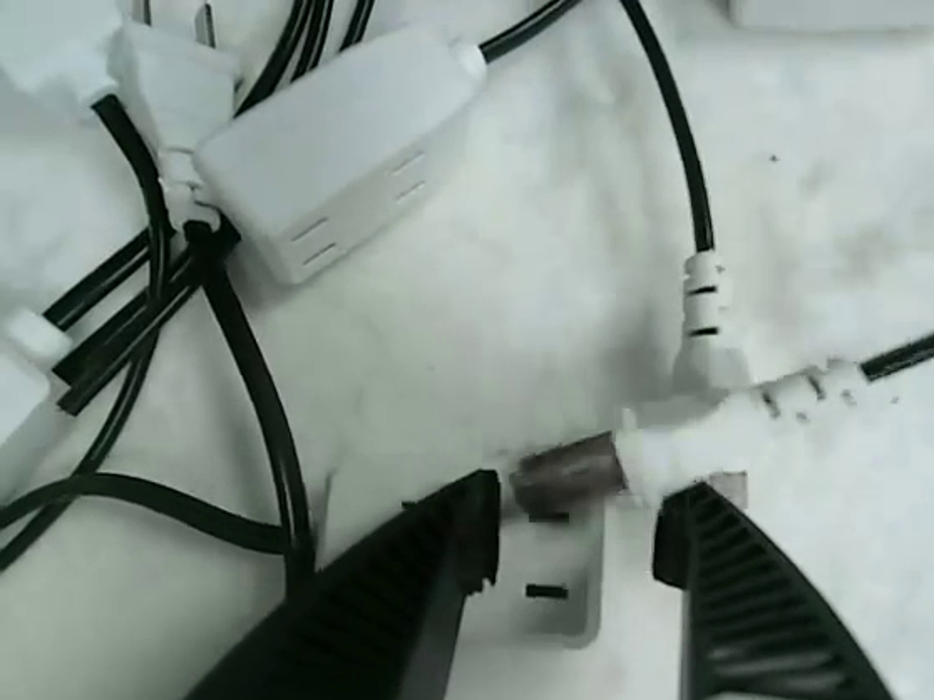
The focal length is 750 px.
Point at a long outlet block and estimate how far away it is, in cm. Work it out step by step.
Location: (343, 141)
Edges: (234, 224), (486, 60)
Size in the image = √((486 - 234)² + (224 - 60)²) = 301 px
Real size ≈ 5.5 cm
Distance = focal length × real size / size in the image = 750 × 5.5 / 301 = 13.7 cm
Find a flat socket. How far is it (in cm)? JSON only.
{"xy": [561, 608], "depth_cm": 14.0}
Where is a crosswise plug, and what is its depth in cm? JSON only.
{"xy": [728, 439], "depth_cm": 12.7}
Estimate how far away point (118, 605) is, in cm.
14.4
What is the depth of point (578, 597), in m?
0.140
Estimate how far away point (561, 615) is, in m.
0.139
